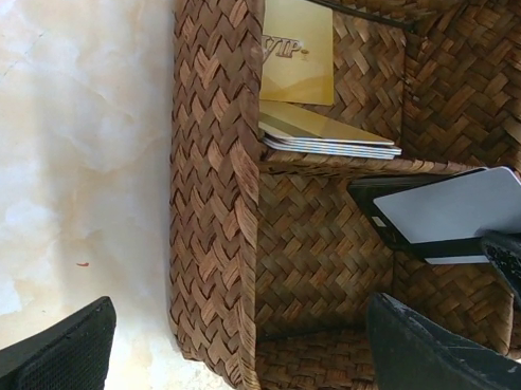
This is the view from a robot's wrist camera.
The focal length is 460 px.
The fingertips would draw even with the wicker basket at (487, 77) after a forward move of 13.5 centimetres.
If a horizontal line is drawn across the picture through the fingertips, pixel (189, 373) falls below it.
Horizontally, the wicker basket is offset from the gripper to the right.
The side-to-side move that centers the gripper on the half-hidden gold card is 2.8 centimetres right.
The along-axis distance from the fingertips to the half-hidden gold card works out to 16.2 centimetres.
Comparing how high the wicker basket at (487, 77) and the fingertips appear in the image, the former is higher.
